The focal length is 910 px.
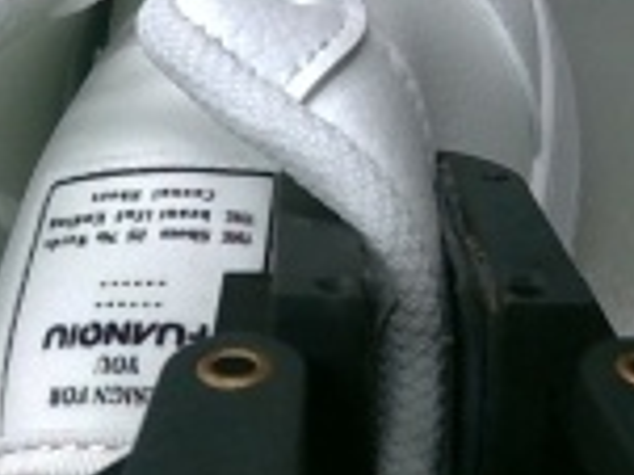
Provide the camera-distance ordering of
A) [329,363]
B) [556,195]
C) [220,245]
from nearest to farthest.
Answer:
[329,363], [220,245], [556,195]

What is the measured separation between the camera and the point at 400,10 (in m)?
0.14

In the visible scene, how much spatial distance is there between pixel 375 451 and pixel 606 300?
0.13m

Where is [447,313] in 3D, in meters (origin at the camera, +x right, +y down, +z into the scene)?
(0.013, 0.007, 0.091)

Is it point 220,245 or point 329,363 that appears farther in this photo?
point 220,245

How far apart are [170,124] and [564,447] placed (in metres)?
0.06

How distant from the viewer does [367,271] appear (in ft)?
0.28

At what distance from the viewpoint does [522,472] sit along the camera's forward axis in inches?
3.13

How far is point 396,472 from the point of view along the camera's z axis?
0.09m

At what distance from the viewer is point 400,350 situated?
0.09 m

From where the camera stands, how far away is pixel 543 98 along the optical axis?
6.53 inches

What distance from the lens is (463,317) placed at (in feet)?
0.28

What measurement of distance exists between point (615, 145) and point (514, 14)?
0.260ft

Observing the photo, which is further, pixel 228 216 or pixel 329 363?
pixel 228 216

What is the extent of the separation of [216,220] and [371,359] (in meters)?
0.03

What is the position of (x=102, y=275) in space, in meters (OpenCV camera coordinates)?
(-0.023, 0.004, 0.099)

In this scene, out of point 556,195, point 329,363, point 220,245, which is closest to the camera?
point 329,363

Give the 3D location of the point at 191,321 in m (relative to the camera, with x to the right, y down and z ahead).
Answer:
(-0.013, 0.009, 0.097)

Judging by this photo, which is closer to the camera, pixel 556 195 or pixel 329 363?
pixel 329 363

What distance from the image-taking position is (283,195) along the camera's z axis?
9.8 cm

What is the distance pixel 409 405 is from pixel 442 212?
22 mm

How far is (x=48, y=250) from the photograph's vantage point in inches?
4.00
